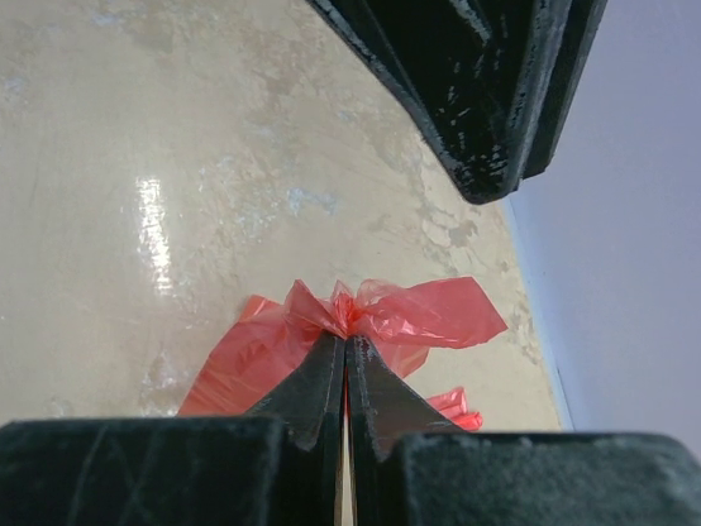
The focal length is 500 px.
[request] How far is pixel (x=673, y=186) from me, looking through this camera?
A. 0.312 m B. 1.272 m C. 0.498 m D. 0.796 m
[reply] C
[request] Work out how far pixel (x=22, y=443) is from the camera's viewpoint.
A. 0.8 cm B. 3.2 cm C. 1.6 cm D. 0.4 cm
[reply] B
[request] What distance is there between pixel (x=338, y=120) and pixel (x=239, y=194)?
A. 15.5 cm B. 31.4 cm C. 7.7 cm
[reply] A
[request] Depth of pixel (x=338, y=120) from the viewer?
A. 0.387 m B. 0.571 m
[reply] B
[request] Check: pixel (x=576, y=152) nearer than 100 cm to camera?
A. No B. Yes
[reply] B
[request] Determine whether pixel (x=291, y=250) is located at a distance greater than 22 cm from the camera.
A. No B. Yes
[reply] B
